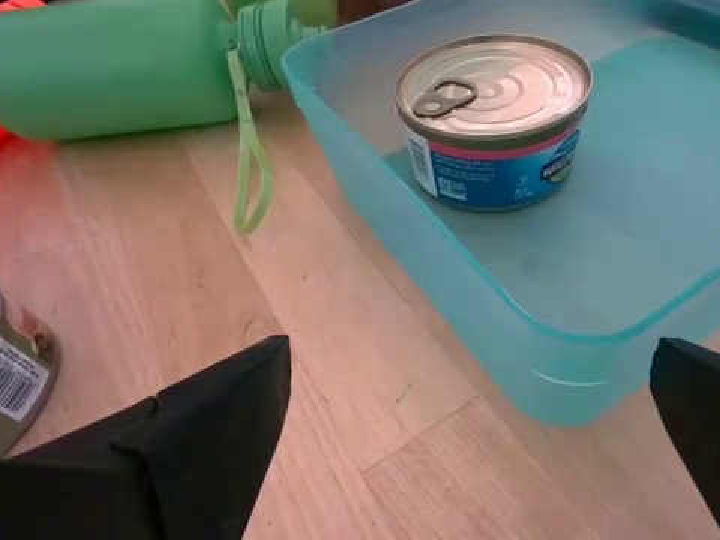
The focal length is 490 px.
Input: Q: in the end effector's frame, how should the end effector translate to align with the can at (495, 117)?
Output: Right 1.9 cm, up 4.6 cm
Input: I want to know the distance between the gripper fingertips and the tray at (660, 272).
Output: ~11.8 cm
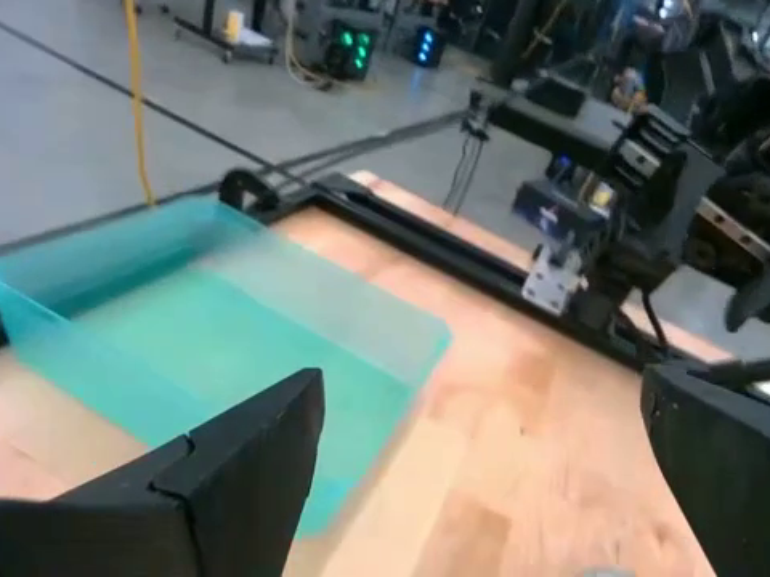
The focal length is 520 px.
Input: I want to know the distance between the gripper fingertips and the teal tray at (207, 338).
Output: ~35.6 cm
